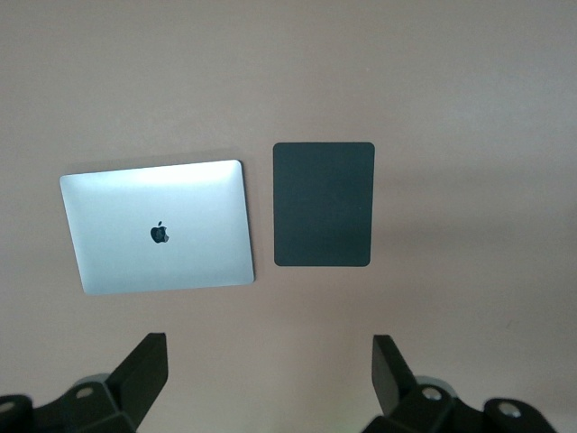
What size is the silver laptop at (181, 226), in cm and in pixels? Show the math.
Physical span ≈ 30.5 cm
Edges: (71, 237), (247, 221)
Apparent span = √((247 - 71)² + (237 - 221)²) = 177 px
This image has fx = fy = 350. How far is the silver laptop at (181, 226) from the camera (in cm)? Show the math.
Distance = focal length · physical span / apparent span = 350 · 30.5 / 177 = 60.3 cm
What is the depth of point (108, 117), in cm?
55.9
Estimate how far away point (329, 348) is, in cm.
63.4
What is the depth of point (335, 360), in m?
0.638
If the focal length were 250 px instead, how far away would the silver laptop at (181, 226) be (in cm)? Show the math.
Distance = focal length · physical span / apparent span = 250 · 30.5 / 177 = 43.1 cm
